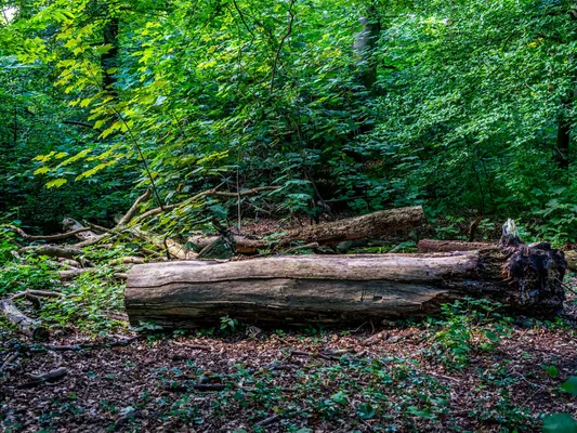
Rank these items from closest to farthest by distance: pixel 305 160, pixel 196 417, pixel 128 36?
pixel 196 417
pixel 305 160
pixel 128 36

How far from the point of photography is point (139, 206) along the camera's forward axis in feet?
26.6

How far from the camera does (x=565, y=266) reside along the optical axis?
171 inches

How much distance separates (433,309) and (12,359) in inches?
140

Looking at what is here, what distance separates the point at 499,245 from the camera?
4.51 m

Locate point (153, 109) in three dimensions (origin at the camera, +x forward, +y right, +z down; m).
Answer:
(5.21, -1.59, -1.25)

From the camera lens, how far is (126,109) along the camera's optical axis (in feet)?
16.9

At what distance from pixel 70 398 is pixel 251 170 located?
512 cm

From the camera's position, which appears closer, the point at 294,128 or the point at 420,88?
the point at 294,128

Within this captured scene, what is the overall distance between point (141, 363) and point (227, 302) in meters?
1.01

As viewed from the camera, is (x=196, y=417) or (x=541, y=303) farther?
(x=541, y=303)

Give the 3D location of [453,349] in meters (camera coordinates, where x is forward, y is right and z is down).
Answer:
(3.54, 1.31, 1.06)

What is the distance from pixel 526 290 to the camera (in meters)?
4.21

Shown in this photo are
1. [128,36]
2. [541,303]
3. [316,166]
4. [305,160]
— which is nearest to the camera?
[541,303]

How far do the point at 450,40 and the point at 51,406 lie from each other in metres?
8.63

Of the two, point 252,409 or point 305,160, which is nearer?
point 252,409

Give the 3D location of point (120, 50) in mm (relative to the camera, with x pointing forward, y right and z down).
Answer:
(13238, -5024, -4975)

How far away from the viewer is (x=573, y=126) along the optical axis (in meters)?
7.61

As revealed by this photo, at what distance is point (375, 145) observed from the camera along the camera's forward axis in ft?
27.0

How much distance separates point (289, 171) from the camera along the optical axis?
712 cm

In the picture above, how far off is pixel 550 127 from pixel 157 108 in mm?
7989

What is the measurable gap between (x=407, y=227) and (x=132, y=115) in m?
4.13

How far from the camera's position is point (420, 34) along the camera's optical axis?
914 cm
